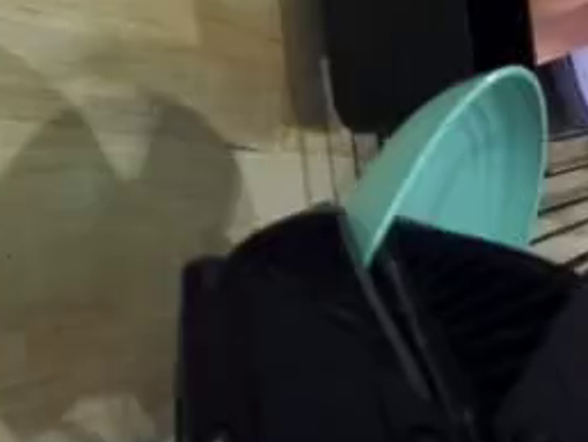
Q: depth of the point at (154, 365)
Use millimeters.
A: Around 416 millimeters.
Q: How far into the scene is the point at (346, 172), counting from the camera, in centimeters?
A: I'd say 53.3 centimeters.
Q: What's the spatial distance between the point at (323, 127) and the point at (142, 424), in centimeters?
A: Around 21.2 centimeters, point to point.
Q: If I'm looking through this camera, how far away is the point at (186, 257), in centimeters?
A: 43.1 centimeters or so.
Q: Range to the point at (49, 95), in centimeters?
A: Roughly 37.0 centimeters from the viewpoint.
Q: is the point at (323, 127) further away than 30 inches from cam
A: No.
